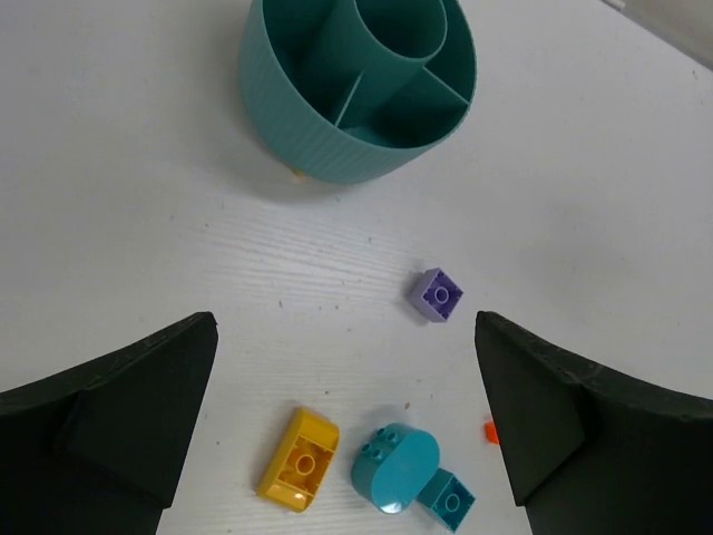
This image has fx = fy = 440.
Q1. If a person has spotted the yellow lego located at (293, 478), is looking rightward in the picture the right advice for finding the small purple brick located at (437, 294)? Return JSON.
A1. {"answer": "yes"}

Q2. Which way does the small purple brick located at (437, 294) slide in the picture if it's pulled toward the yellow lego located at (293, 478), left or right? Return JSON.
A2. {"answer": "left"}

